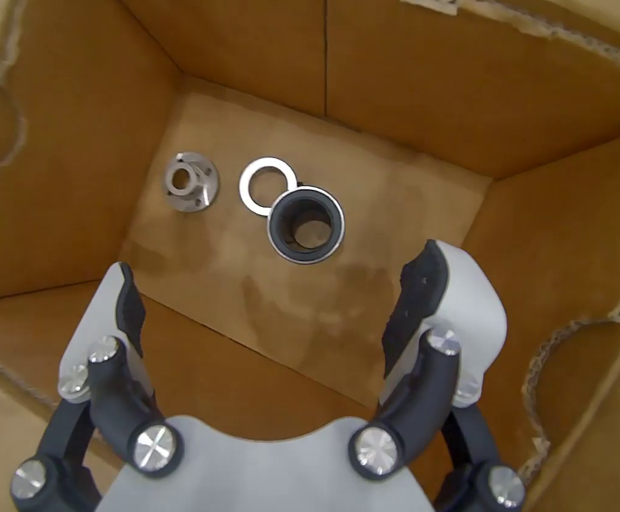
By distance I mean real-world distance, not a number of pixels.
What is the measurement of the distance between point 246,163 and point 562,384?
0.820 ft

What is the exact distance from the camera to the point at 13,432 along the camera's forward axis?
0.386 feet

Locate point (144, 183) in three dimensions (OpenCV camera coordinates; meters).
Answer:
(-0.161, -0.070, 0.265)

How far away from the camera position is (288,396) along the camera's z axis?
23.0cm

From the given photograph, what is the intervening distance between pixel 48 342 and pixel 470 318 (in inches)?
8.75

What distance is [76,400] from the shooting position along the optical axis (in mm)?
69

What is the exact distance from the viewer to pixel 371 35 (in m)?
0.137

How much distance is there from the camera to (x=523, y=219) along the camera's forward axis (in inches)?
7.50

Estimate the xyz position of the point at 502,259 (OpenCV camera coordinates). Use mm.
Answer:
(123, 3, 197)

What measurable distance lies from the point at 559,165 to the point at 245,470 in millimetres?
219

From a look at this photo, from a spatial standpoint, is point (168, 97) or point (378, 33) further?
point (168, 97)

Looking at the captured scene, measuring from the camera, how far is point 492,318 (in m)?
0.085

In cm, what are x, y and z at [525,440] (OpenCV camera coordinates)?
(9.0, 7.7, 12.6)

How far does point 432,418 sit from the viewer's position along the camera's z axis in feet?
0.225

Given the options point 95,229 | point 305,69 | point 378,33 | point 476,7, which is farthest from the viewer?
point 95,229

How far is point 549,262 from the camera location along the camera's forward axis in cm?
15.6

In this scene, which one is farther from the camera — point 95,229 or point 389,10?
point 95,229

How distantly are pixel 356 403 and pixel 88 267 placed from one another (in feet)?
0.879

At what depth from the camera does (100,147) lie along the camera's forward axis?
0.205m

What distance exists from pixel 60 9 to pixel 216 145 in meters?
0.139

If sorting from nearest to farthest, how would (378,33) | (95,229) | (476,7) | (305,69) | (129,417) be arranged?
(129,417) < (476,7) < (378,33) < (305,69) < (95,229)

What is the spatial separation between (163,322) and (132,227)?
101 mm

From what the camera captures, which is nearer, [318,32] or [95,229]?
[318,32]
